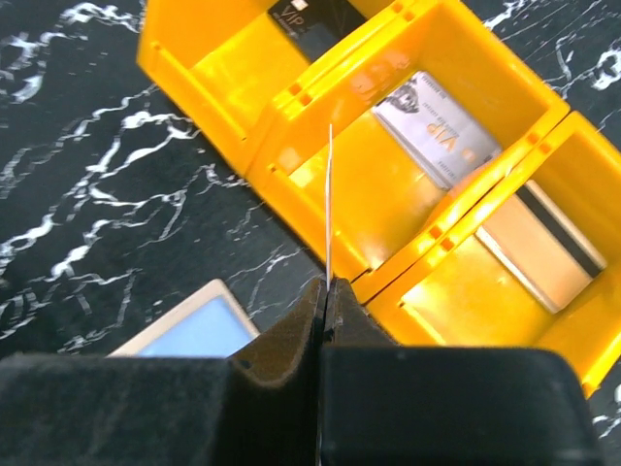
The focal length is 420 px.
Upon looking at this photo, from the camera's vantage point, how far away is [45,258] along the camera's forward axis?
12.83 inches

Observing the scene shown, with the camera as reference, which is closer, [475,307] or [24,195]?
[475,307]

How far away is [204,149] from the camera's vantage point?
13.26 inches

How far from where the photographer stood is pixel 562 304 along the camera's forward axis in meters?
0.294

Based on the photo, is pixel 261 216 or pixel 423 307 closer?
pixel 423 307

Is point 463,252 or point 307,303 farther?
point 463,252

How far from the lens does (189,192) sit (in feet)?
1.085

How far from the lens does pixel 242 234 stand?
323 millimetres

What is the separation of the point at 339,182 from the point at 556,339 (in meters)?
0.193

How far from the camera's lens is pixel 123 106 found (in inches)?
13.62

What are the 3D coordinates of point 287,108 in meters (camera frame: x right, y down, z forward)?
(-0.013, -0.074, 0.254)

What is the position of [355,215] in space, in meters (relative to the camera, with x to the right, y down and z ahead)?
(0.035, -0.014, 0.319)

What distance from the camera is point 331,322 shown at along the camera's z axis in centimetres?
9.9

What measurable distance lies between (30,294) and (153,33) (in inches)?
8.09

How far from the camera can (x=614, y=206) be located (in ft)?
0.858

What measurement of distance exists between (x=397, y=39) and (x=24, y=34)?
0.992 ft

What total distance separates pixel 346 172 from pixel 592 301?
7.85 inches

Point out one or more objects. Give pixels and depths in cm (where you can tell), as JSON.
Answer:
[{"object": "striped card", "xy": [534, 244], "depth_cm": 30.3}, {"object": "silver card", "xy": [437, 127], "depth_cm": 32.3}, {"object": "card holder", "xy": [195, 331], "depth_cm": 30.8}, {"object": "thin card", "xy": [329, 194]}]
